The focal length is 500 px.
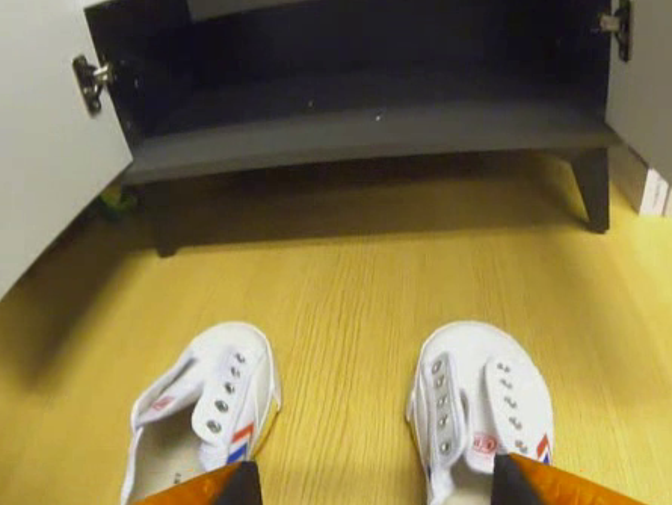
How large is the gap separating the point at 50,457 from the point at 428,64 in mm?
647

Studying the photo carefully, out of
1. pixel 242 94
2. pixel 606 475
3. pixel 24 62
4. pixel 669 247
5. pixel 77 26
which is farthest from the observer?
pixel 242 94

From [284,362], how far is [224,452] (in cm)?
13.4

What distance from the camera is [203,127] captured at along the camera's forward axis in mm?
501

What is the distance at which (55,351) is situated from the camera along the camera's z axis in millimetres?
417

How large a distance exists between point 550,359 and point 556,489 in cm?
23.7

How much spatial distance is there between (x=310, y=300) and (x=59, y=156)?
26.3 centimetres

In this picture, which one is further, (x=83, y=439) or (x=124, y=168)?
(x=124, y=168)

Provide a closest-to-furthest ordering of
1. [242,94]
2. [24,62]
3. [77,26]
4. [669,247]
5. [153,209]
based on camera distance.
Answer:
[24,62] → [77,26] → [669,247] → [153,209] → [242,94]

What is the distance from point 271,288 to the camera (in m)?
0.447

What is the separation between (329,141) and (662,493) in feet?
1.323

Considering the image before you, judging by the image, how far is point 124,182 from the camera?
443 millimetres

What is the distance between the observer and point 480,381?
25.7 cm

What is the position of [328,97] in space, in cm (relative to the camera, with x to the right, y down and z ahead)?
(-1.0, -19.6, 51.4)

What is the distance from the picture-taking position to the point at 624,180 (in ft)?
1.541

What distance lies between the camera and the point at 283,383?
353mm

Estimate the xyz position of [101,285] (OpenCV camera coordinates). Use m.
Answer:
(-0.264, 0.041, 0.496)

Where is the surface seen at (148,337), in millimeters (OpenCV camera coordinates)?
(-174, 89, 415)

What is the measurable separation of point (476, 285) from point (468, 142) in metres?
0.139

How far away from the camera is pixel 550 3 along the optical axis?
47.2cm

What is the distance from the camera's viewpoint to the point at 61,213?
354 mm

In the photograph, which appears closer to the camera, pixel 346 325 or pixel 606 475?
pixel 606 475

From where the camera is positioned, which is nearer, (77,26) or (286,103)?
(77,26)
